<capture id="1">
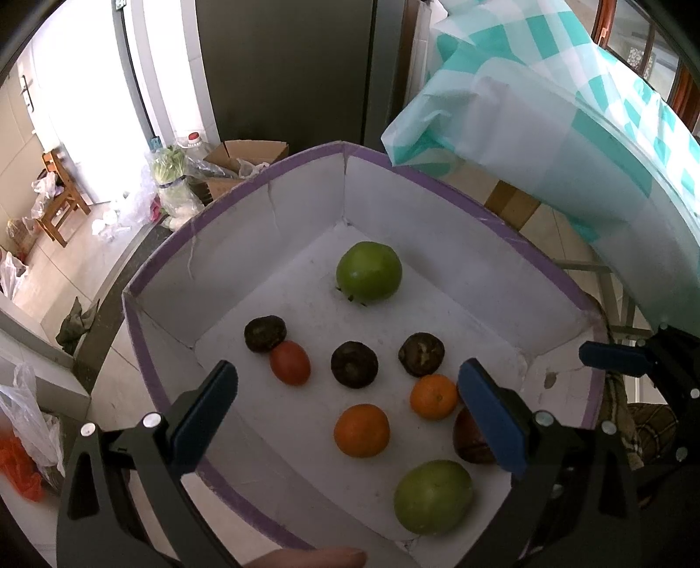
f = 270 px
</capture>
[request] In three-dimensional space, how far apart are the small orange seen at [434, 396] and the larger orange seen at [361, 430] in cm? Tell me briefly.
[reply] My estimate is 6.8 centimeters.
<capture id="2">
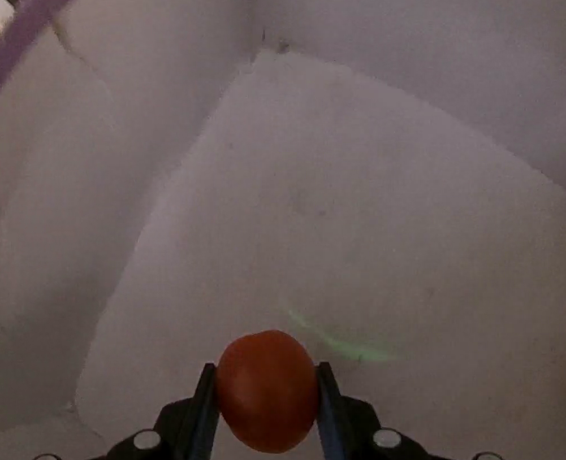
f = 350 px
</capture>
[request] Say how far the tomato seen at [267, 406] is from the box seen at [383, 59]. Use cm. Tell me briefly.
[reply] Roughly 16.9 centimeters.
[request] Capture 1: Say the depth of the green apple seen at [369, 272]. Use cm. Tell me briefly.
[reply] 24.2 centimeters or so.
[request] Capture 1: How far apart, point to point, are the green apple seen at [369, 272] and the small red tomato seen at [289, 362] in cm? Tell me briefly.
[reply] That's roughly 10.5 centimeters.
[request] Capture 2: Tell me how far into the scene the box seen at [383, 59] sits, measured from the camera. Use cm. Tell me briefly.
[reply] 16.3 centimeters, roughly.
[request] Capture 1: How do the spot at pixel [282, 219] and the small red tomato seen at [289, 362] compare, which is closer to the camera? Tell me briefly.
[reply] The small red tomato seen at [289, 362] sits closer.
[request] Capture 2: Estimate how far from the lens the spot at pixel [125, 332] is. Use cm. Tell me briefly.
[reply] Close to 15.8 centimeters.
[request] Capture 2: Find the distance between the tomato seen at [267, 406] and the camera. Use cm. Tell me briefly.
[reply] The camera is 9.0 centimeters from the tomato seen at [267, 406].
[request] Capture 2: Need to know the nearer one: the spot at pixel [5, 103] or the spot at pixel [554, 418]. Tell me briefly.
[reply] Should be the spot at pixel [5, 103].
